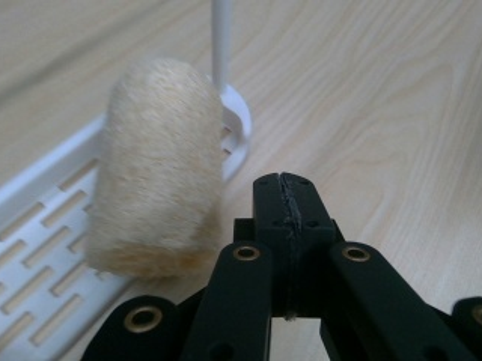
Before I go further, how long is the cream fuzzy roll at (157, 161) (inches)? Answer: I make the cream fuzzy roll at (157, 161) about 3.5 inches.
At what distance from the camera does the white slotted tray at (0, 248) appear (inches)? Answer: 5.5 inches from the camera.
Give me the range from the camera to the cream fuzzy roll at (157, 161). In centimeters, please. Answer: It's 11.7 centimeters away.
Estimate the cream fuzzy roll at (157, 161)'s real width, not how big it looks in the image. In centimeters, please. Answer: 4.7 centimeters wide.
